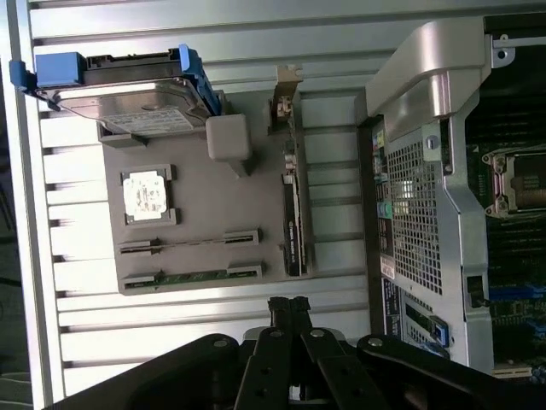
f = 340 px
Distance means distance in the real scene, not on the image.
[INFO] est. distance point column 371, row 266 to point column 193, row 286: 19.2 centimetres
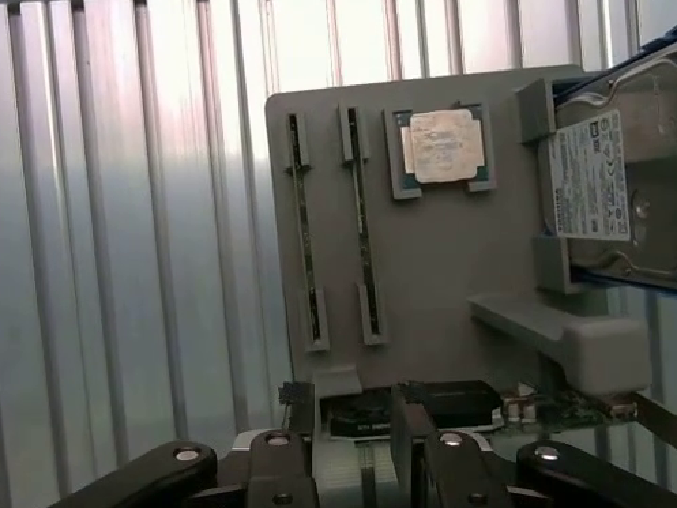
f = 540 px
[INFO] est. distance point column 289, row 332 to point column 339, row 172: 10.6 centimetres
